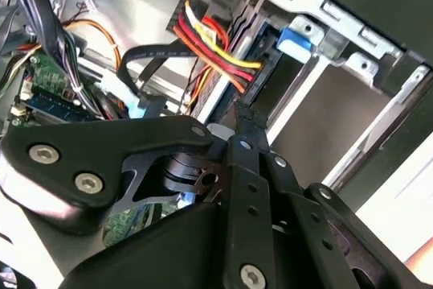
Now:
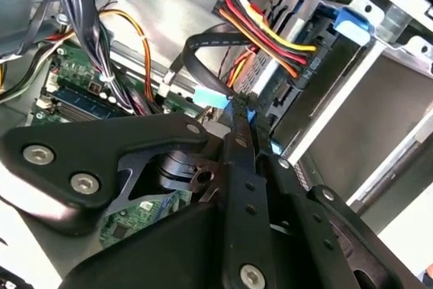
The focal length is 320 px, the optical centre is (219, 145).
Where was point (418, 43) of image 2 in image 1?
[358, 59]
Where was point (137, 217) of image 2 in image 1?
[116, 220]
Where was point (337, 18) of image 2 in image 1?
[280, 36]
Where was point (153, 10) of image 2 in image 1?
[125, 19]
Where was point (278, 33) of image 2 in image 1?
[233, 47]
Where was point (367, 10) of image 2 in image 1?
[307, 29]
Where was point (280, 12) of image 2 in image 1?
[240, 24]
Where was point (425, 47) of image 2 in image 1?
[365, 63]
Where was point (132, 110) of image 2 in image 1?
[103, 118]
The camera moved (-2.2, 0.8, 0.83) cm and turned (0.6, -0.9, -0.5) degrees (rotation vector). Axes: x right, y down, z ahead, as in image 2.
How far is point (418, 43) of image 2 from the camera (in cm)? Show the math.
Same point in image 1: (358, 59)
Lens distortion: small
With the camera's turn undone = (358, 59) rotated by (-0.6, 0.9, 0.5) degrees = (364, 63)
Disparity in x = 364 - 418 = -54 px
Pixels from centre = 364 - 219 = 145 px
Depth = (focal length * move right - pixels from centre * move ahead) / disparity = (320 * (-2.2) - 145 * 0.83) / (-54) = (-704 - 120.35) / (-54) = -824.35 / (-54) = 15.3 cm
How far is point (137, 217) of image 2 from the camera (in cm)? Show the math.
Same point in image 1: (116, 220)
Lens distortion: small
With the camera's turn undone = (116, 220) rotated by (-0.6, 0.9, 0.5) degrees = (121, 222)
Disparity in x = 121 - 137 = -16 px
Pixels from centre = 121 - 219 = -98 px
Depth = (focal length * move right - pixels from centre * move ahead) / disparity = (320 * (-2.2) - (-98) * 0.83) / (-16) = (-704 - (-81.34)) / (-16) = -622.66 / (-16) = 38.9 cm
